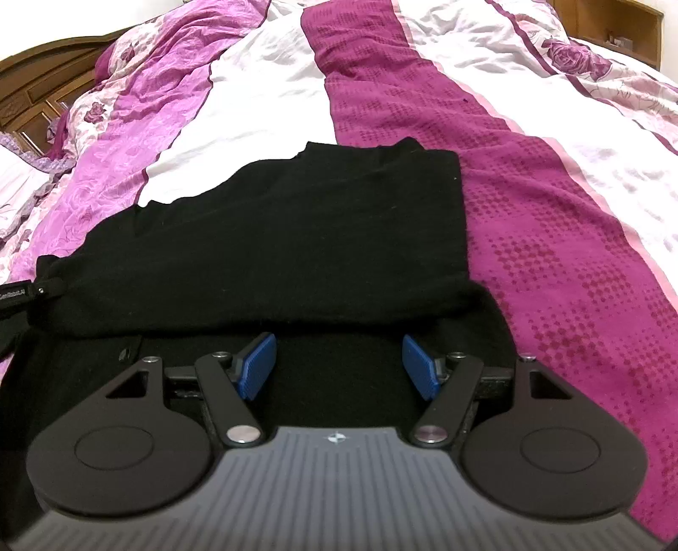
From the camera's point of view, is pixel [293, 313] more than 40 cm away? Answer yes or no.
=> No
